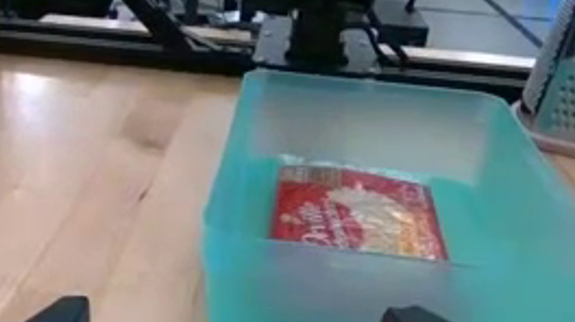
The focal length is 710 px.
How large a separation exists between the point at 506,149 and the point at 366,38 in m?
0.313

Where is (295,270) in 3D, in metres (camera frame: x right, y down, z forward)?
(0.003, 0.049, 0.315)

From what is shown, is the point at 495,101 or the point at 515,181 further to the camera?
the point at 495,101

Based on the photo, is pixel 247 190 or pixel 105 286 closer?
pixel 105 286

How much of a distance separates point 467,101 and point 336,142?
9.4 centimetres

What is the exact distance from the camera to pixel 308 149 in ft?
1.790

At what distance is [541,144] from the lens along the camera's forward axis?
2.091ft

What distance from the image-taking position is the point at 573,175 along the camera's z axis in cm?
59.6

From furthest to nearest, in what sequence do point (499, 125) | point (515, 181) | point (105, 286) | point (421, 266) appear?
point (499, 125) → point (515, 181) → point (105, 286) → point (421, 266)

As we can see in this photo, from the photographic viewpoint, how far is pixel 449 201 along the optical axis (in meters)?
0.509

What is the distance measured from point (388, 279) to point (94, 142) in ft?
1.009

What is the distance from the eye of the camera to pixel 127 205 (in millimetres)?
457

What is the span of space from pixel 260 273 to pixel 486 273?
0.095 m

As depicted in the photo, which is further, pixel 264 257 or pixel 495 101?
pixel 495 101

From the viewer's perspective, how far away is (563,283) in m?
0.312

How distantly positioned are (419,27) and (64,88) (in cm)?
207.9

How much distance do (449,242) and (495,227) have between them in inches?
1.44

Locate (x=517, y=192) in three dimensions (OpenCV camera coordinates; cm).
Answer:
(13.5, 2.0, 45.1)

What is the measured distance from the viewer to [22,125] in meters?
0.559

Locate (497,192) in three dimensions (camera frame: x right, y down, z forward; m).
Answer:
(0.133, 0.021, 0.485)

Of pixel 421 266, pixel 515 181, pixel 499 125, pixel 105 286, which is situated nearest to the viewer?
pixel 421 266

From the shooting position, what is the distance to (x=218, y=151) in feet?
1.818

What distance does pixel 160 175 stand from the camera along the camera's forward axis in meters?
0.505
